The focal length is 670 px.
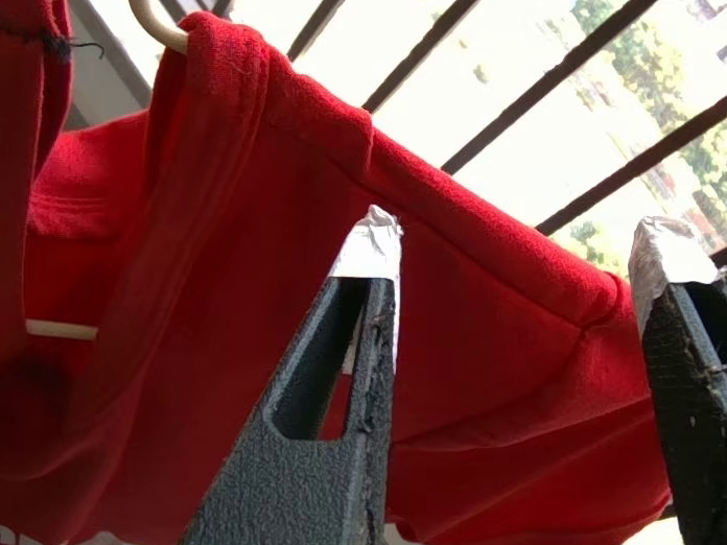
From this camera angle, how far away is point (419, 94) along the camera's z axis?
2.681 feet

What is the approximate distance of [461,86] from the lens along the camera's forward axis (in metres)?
0.78

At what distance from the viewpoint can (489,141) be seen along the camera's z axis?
762 millimetres

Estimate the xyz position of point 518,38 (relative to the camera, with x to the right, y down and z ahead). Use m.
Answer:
(0.167, -0.252, 0.703)

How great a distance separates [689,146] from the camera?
637 mm

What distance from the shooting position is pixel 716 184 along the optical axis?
2.117 ft

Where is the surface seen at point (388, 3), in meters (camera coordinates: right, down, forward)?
(0.030, -0.318, 0.792)

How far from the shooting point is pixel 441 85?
0.79 m

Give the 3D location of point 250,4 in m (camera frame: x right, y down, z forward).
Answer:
(-0.152, -0.367, 0.943)

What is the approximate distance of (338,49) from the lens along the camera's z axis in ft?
2.85

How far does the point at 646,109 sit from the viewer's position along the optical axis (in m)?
0.65

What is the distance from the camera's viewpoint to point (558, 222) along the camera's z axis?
29.05 inches

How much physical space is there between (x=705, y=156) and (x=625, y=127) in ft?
0.28
